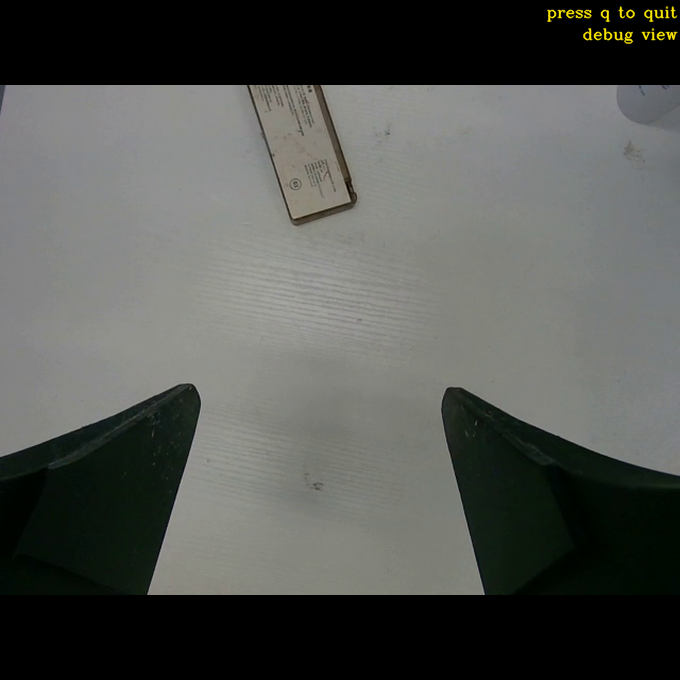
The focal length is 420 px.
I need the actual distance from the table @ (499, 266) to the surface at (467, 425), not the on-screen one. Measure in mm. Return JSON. {"answer_mm": 229}
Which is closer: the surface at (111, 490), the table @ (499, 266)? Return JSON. {"answer": "surface at (111, 490)"}
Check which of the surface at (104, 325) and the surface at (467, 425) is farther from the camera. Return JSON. {"answer": "surface at (104, 325)"}
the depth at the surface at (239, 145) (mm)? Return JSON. {"answer_mm": 311}
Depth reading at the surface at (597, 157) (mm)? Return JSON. {"answer_mm": 319}
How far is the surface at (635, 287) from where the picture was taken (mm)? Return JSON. {"answer_mm": 320}
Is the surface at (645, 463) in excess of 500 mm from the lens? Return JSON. {"answer": false}
